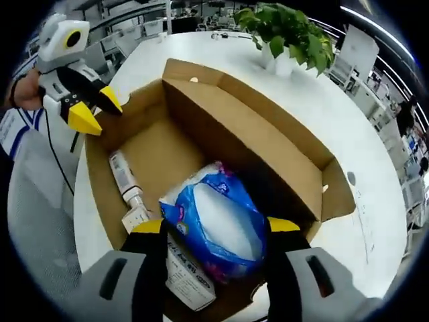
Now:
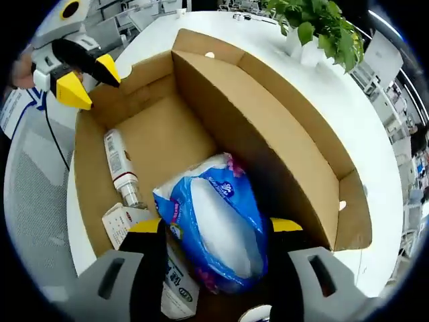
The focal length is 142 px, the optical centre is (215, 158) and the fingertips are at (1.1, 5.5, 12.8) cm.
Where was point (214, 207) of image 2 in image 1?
[213, 201]
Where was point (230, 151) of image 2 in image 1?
[220, 159]
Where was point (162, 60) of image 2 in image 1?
[155, 88]
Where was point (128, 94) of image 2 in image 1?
[127, 118]
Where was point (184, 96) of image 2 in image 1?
[175, 117]
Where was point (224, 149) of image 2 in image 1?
[215, 158]
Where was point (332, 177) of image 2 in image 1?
[314, 169]
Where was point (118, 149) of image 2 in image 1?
[124, 167]
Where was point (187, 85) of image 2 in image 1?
[178, 108]
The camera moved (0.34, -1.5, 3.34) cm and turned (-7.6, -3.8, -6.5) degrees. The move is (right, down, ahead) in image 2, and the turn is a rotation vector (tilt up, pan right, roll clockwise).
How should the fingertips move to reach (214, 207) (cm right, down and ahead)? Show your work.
Same point in image 1: (213, 201)
Lens distortion: small
Without the rotation = (213, 201) rotated by (7.6, 3.8, 6.5) degrees = (219, 181)
Shift in y = 181 − 207 = -26 px
Pixels from centre = 181 − 158 = 23 px
Depth = (focal length × move down − pixels from centre × move ahead) / shift = (142 × (-1.5) − 23 × 3.34) / (-26) = (-213 − 76.82) / (-26) = -289.82 / (-26) = 11.1 cm
Right of the camera = (x − centre x) × depth / focal length = (214 − 215) × 11.1 / 142 = -0.1 cm
Down from the camera = (y − centre y) × depth / focal length = (207 − 158) × 11.1 / 142 = 3.8 cm
From the fingertips = (right, down, depth) − fingertips = (-0.1, 3.8, 11.1) − (1.1, 5.5, 12.8) = (-1.2, -1.7, -1.7) cm
Between the fingers? maybe
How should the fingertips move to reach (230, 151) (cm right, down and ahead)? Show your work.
Same point in image 1: (220, 159)
Lens distortion: small
Without the rotation = (220, 159) rotated by (7.6, 3.8, 6.5) degrees = (230, 141)
Shift in y = 141 − 151 = -10 px
Pixels from centre = 141 − 158 = -17 px
Depth = (focal length × move down − pixels from centre × move ahead) / shift = (142 × (-1.5) − (-17) × 3.34) / (-10) = (-213 − (-56.78)) / (-10) = -156.22 / (-10) = 15.6 cm
Right of the camera = (x − centre x) × depth / focal length = (230 − 215) × 15.6 / 142 = 1.6 cm
Down from the camera = (y − centre y) × depth / focal length = (151 − 158) × 15.6 / 142 = -0.8 cm
From the fingertips = (right, down, depth) − fingertips = (1.6, -0.8, 15.6) − (1.1, 5.5, 12.8) = (0.5, -6.3, 2.8) cm
Between the fingers? no
